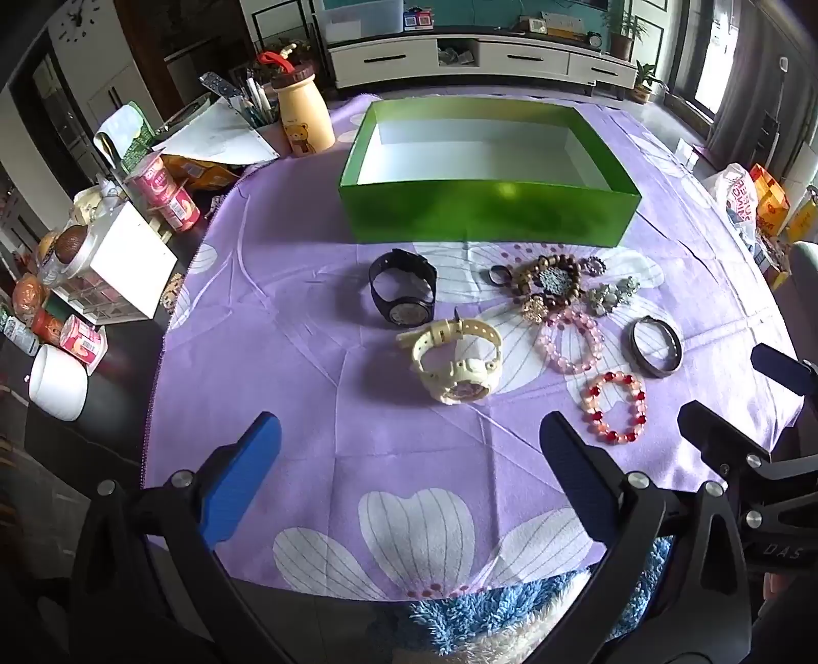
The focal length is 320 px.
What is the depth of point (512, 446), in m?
0.200
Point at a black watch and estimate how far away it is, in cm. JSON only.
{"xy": [407, 312], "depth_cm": 23.7}
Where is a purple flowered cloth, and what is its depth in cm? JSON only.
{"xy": [390, 494], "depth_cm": 19.2}
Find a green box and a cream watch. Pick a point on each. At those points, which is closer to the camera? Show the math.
Green box: pixel (435, 169), depth ≈ 35.3 cm
Cream watch: pixel (470, 379), depth ≈ 18.9 cm
Compare the depths: 18.9 < 35.3
Closer to the camera: cream watch
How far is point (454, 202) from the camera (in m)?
0.249
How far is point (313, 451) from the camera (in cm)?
21.0
